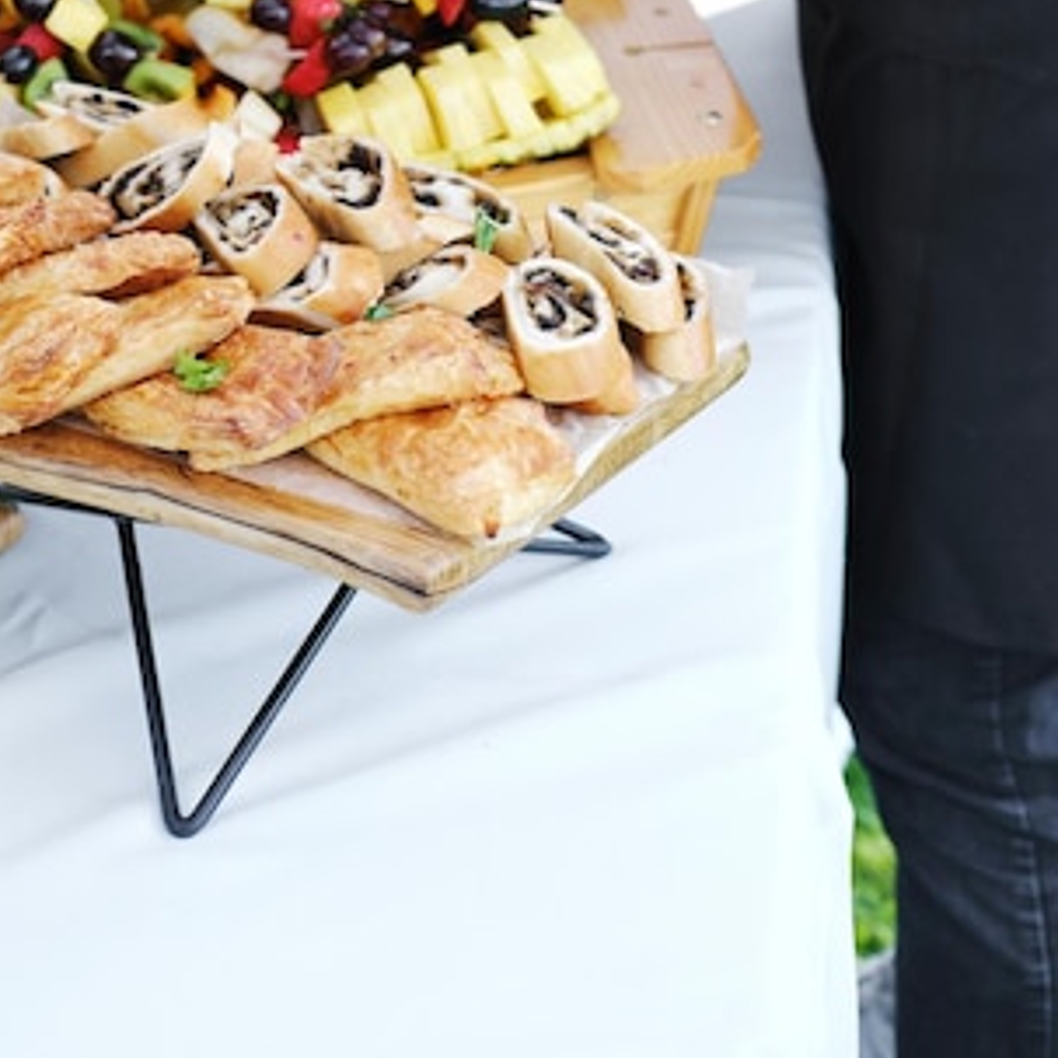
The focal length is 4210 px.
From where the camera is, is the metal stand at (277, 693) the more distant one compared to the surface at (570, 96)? no
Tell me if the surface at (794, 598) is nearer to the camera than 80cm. no
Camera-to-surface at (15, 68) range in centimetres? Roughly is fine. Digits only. 223
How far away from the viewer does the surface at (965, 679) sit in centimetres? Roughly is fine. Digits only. 236
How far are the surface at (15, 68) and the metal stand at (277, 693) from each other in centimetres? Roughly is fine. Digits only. 49
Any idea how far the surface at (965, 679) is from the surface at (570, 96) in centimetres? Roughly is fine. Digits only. 42
